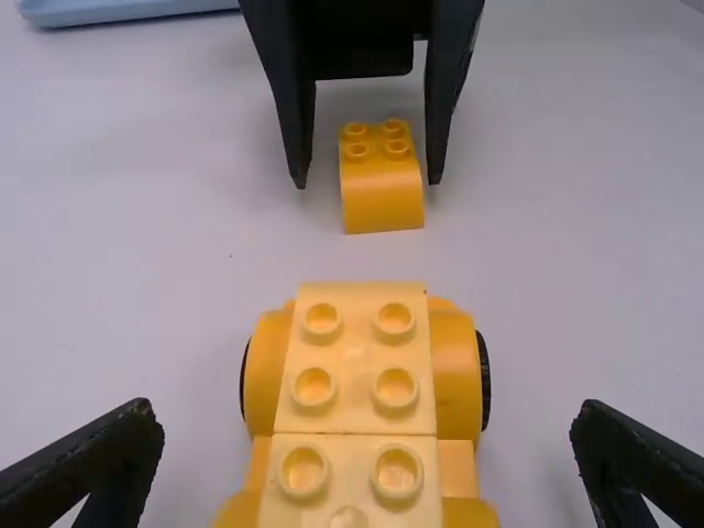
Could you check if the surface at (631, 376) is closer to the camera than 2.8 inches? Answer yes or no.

No

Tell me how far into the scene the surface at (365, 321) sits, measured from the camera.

About 3.9 inches

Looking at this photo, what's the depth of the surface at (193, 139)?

About 9.1 inches

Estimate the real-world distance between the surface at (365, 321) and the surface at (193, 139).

About 7.1 inches

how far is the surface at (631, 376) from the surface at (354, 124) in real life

About 5.5 inches

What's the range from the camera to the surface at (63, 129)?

About 9.7 inches

